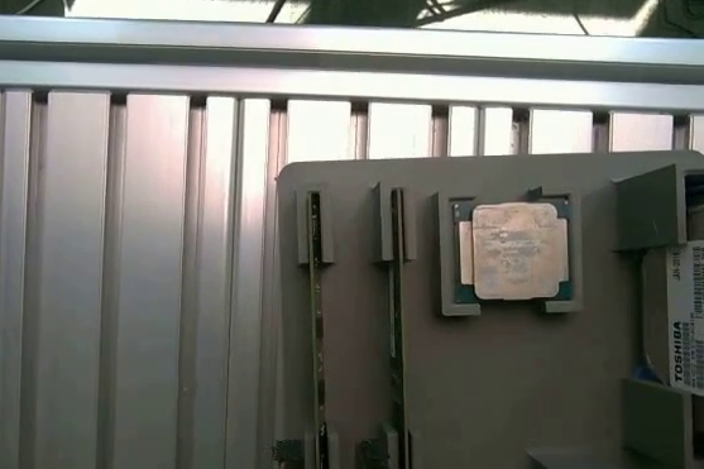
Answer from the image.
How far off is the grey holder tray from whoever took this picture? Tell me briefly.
Close to 23.6 cm.
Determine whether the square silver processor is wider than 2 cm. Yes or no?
Yes.
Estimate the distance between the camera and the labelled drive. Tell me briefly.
Around 20.4 cm.
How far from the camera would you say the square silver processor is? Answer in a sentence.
The square silver processor sits about 22.3 cm away.
